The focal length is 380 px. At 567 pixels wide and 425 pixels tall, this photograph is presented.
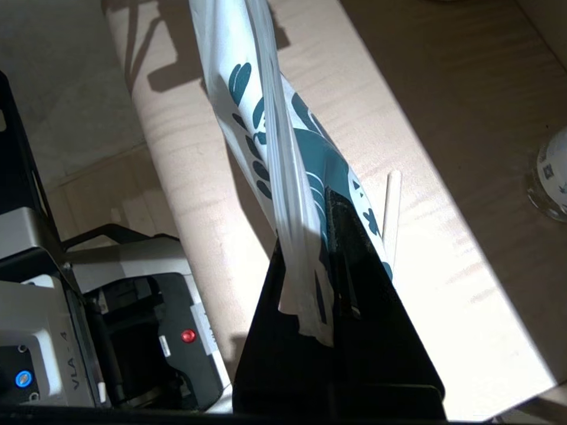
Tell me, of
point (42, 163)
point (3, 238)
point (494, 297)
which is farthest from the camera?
point (42, 163)

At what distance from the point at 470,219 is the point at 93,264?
0.773 m

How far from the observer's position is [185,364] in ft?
2.503

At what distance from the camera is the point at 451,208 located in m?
0.294

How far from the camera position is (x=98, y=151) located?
1196mm

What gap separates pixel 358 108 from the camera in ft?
1.056

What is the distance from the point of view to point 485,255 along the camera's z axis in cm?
28.1

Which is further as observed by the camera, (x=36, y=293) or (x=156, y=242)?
(x=156, y=242)

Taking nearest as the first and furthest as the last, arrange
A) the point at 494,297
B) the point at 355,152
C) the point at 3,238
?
the point at 494,297, the point at 355,152, the point at 3,238

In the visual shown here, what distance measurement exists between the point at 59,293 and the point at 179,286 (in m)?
0.383

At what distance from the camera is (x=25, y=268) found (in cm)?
43.8

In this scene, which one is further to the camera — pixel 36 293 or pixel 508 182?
pixel 36 293

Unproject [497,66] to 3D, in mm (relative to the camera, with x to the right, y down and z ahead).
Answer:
(187, -127, 326)

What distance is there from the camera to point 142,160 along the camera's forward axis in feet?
3.856

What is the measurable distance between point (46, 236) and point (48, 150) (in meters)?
0.927

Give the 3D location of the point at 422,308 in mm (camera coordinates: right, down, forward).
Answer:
(100, 69, 272)

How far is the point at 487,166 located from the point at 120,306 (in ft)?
2.561

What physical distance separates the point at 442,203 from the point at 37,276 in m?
0.430

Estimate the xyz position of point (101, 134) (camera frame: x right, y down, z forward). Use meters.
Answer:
(-0.579, -0.250, 1.213)

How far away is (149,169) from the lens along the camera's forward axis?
3.817 ft

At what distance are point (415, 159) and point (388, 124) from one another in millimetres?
38

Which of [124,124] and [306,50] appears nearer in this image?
[306,50]

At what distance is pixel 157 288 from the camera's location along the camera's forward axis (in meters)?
0.817
